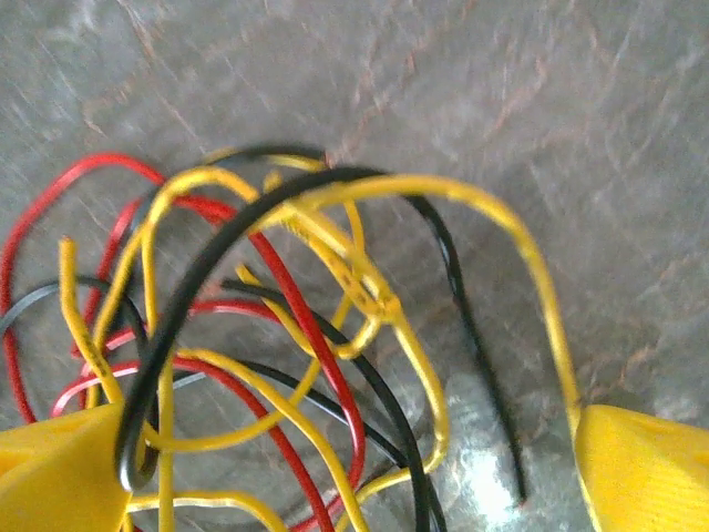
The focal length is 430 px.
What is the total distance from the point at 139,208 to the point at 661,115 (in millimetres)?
143

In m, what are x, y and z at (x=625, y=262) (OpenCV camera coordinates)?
(0.062, 0.000, 0.100)

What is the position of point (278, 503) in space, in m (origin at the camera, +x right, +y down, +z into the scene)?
(-0.025, 0.075, 0.134)

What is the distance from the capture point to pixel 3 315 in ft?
0.51

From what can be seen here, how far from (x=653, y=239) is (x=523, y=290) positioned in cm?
3.1

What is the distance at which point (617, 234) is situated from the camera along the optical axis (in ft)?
0.33

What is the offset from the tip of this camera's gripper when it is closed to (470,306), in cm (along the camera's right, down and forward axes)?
(2.8, -2.4, 1.8)

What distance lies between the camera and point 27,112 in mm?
143

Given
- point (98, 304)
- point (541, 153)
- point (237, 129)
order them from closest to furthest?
point (541, 153)
point (237, 129)
point (98, 304)

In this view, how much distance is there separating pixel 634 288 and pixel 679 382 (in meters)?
0.02

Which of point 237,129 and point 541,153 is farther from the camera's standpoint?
point 237,129

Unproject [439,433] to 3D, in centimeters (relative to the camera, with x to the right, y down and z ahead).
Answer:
(2.1, 4.5, 11.4)

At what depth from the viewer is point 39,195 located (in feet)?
0.48

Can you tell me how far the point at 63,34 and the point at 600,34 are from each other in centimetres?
15.4

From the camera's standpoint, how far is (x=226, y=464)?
0.453 feet

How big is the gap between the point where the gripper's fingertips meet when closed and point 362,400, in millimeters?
29

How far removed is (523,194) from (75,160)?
13.8 centimetres

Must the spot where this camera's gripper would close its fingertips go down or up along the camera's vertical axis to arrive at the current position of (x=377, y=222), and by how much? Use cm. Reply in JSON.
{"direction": "up", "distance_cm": 4.6}

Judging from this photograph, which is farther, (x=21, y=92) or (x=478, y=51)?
(x=21, y=92)

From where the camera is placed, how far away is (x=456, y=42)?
4.12 inches

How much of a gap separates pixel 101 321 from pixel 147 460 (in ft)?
0.20

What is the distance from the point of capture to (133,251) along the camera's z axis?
0.442 feet

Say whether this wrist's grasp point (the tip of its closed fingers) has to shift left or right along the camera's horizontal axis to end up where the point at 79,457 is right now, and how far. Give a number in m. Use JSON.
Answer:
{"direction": "left", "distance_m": 0.048}

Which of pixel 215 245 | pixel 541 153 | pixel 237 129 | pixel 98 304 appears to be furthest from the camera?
pixel 98 304

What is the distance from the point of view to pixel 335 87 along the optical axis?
114 mm

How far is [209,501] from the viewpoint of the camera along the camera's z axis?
0.14 metres

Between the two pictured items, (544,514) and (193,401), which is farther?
(193,401)
